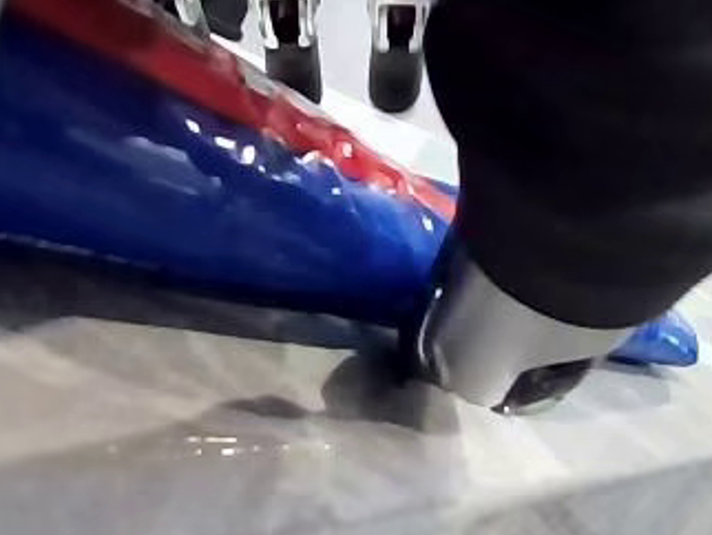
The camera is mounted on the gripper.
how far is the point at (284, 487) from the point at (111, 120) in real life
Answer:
4.5 cm
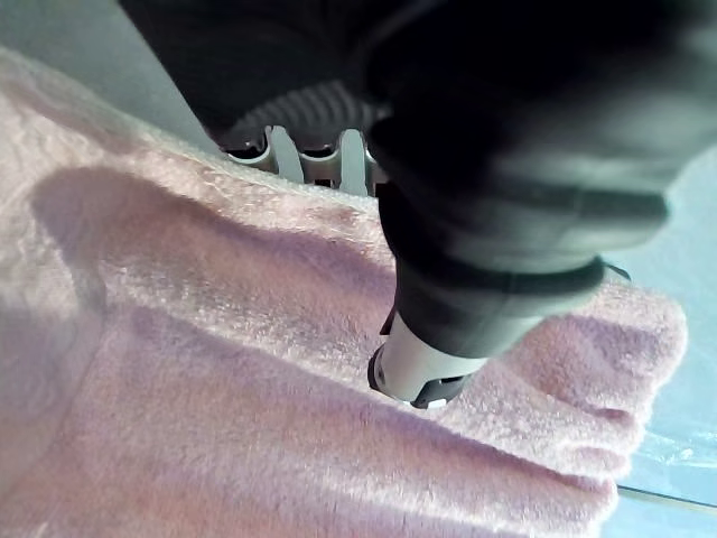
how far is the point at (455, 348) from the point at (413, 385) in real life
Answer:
1.7 cm
